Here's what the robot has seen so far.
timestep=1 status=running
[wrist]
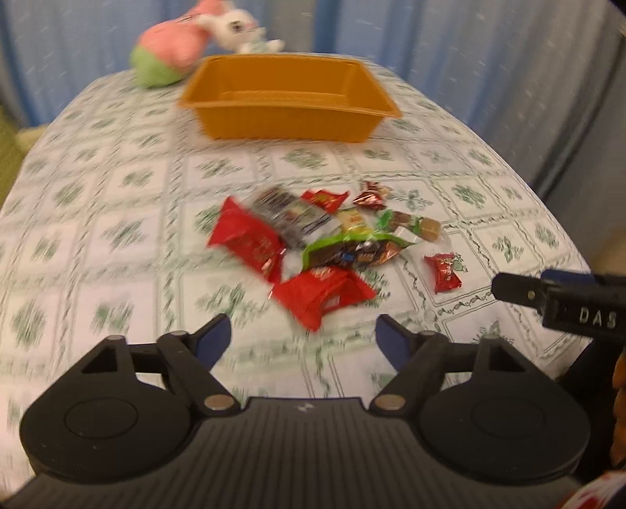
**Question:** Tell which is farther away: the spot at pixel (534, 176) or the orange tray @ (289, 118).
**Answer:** The spot at pixel (534, 176), it's more distant.

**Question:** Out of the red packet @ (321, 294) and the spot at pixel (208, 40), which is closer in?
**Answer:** Going with the red packet @ (321, 294).

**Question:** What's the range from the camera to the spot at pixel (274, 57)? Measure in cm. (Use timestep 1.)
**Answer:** The camera is 41.0 cm from the spot at pixel (274, 57).

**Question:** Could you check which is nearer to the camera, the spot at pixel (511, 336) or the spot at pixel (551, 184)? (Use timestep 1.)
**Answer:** Closer: the spot at pixel (511, 336)

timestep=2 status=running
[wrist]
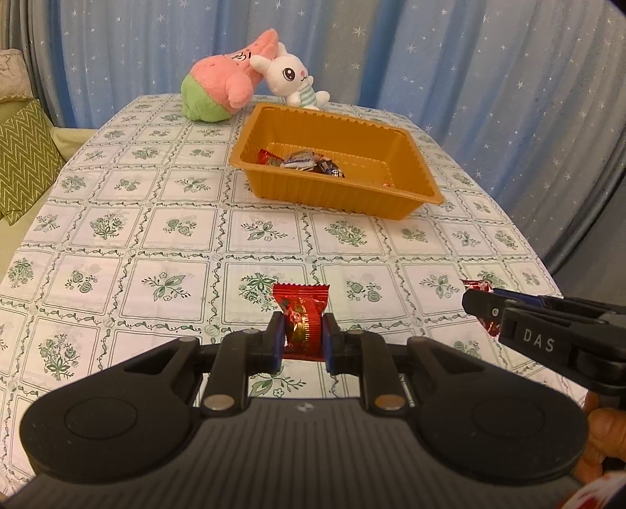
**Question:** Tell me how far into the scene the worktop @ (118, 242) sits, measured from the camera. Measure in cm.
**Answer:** That's 28.5 cm.

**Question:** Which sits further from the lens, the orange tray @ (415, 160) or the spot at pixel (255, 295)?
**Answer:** That's the orange tray @ (415, 160).

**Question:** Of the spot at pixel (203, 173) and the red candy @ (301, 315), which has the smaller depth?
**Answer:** the red candy @ (301, 315)

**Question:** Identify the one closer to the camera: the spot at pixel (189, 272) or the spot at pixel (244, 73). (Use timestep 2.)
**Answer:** The spot at pixel (189, 272), it seems.

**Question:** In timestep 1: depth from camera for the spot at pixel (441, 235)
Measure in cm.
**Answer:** I'd say 28.0 cm.

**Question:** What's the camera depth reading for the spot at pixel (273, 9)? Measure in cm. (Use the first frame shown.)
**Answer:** Maybe 61.8 cm.

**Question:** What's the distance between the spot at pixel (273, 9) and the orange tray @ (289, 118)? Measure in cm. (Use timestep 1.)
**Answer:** I'd say 60.0 cm.

